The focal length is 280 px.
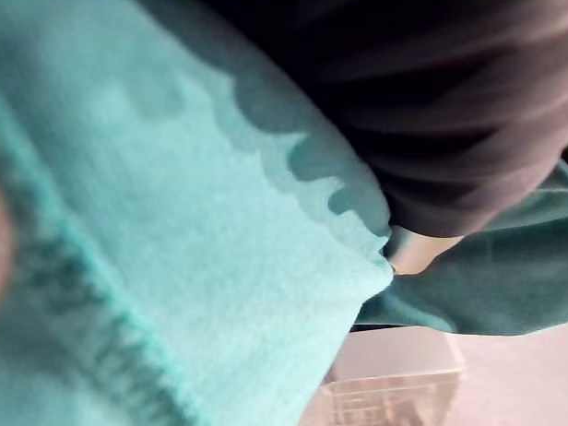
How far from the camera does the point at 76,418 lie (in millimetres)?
66

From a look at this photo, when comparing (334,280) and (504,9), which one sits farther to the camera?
(334,280)

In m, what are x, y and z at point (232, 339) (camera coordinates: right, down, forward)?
(-0.014, 0.034, 0.074)

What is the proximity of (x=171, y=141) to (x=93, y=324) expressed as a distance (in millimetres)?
51

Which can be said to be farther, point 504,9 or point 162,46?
point 162,46

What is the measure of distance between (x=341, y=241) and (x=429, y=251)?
34mm

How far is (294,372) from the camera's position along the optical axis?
0.248 feet

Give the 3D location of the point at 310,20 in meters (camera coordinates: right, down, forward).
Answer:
(0.006, -0.044, 0.066)

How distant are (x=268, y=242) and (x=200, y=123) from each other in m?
0.038

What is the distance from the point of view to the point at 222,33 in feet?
0.218

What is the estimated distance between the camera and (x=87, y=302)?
7.2 cm

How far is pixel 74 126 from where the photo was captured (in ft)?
0.208

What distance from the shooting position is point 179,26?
0.064m

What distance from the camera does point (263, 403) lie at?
0.076 metres

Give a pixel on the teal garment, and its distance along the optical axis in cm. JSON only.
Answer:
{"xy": [175, 222], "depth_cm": 5.5}

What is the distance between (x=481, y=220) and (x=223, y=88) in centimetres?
8.1

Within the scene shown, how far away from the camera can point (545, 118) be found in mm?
61
